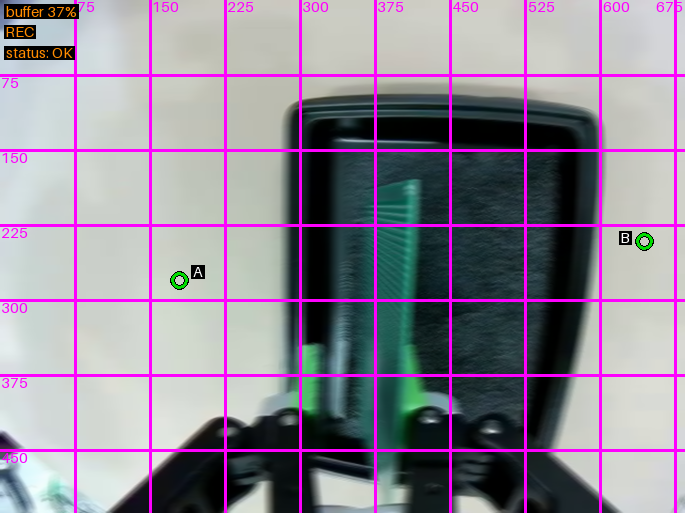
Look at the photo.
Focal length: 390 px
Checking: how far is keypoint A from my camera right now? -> Roughly 23.3 cm
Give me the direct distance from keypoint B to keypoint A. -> Roughly 27.2 cm
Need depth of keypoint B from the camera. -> Roughly 15.4 cm
